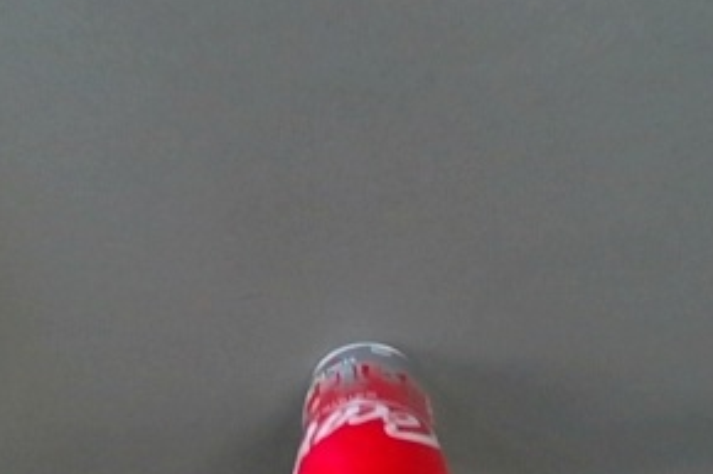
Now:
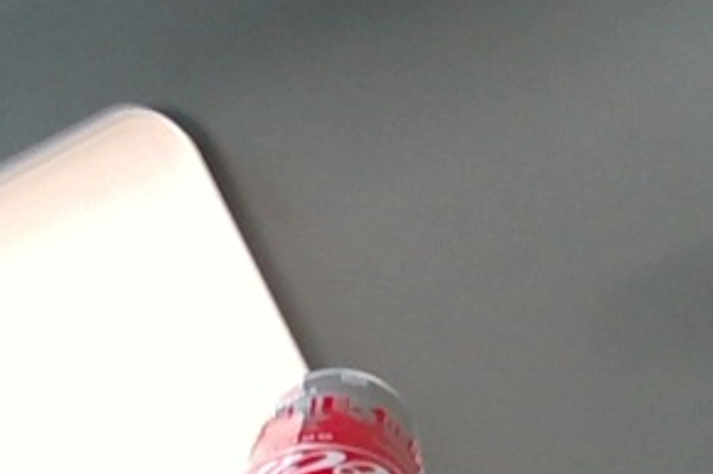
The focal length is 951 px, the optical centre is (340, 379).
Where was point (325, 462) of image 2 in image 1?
moved
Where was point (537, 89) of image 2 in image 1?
out of view
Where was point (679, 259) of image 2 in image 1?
[381, 41]
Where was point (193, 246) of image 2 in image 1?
out of view
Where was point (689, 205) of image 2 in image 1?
out of view
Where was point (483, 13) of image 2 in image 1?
out of view
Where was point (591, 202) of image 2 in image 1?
out of view
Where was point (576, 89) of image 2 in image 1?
out of view
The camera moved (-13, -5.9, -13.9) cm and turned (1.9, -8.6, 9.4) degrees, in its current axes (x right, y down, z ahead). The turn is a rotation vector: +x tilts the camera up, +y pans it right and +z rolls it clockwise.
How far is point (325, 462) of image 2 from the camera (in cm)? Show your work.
Match in image 1: it moved, so can't triangulate
Depth ≈ 19.0 cm
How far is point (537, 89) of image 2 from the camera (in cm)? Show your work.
Match in image 1: out of view, so can't triangulate
Depth ≈ 49.3 cm
